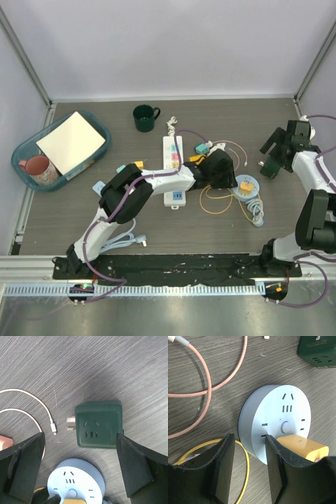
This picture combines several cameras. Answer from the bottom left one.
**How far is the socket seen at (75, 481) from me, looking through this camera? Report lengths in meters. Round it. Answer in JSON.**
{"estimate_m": 0.22}

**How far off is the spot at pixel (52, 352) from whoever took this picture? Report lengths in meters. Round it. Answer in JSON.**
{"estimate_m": 0.21}

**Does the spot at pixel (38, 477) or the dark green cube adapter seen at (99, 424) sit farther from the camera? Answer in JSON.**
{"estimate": "spot at pixel (38, 477)"}

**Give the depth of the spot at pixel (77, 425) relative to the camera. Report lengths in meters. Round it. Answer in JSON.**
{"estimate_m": 0.17}

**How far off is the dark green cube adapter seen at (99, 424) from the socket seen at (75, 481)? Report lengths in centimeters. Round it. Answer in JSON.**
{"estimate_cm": 12}

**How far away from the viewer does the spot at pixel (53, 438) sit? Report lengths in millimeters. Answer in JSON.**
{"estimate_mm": 250}

